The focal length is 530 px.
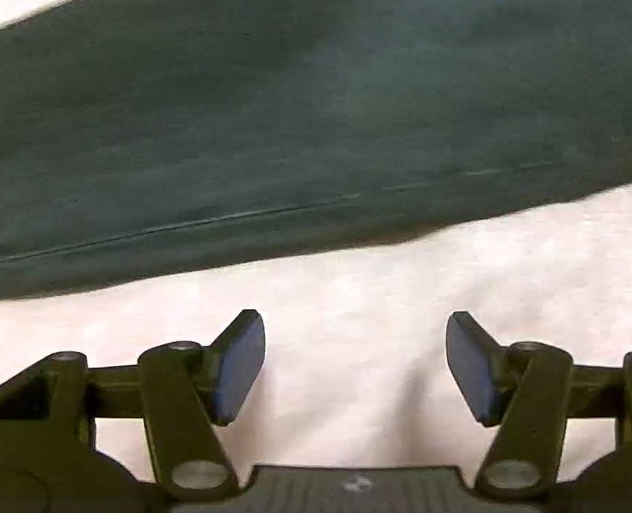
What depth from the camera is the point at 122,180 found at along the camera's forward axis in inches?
9.83

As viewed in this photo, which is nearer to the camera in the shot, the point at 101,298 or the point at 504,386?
the point at 504,386

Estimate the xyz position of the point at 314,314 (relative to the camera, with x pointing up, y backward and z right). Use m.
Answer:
(-0.025, -0.234, -0.001)

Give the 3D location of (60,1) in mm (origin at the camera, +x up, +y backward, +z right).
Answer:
(161, -291, -171)

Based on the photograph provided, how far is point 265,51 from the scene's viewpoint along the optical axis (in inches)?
10.53

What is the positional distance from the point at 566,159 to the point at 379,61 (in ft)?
0.36

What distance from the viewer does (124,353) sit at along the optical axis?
0.24 m

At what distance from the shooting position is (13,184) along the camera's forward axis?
25.5 centimetres

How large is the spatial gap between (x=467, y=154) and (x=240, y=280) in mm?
120

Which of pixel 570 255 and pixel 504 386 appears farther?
pixel 570 255

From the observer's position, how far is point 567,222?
9.35 inches

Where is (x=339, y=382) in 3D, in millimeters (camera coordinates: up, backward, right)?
(-54, -224, 9)

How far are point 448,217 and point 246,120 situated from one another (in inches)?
4.26

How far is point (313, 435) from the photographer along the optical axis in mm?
219

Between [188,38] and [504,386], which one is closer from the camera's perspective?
[504,386]

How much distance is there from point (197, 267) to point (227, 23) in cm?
13.7

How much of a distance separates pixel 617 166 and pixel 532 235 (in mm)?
62

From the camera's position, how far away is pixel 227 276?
0.24 meters

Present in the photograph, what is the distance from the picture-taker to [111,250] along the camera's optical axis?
0.24m

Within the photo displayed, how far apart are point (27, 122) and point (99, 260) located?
98 mm

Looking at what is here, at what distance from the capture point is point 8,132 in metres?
0.26
